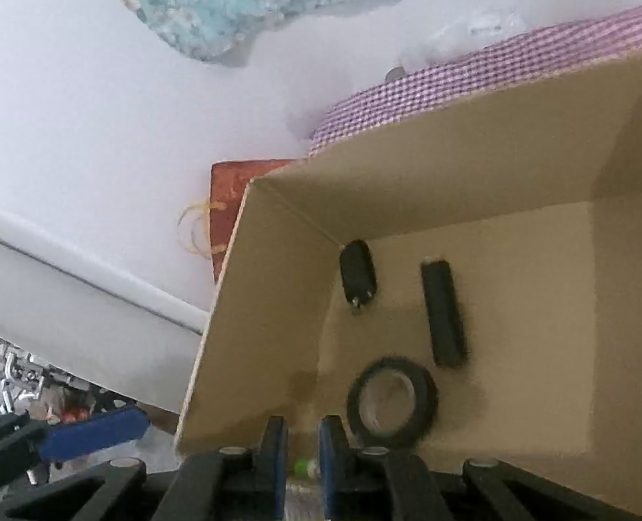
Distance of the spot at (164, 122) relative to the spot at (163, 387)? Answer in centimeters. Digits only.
56.0
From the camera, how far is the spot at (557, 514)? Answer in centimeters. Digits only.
6.8
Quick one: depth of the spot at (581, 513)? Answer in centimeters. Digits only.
6.4
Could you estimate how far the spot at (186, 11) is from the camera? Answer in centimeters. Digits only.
94.9
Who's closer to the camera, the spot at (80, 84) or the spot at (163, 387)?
spot at (80, 84)
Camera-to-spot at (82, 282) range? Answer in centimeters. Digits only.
95.5
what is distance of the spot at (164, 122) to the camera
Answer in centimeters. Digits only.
96.2
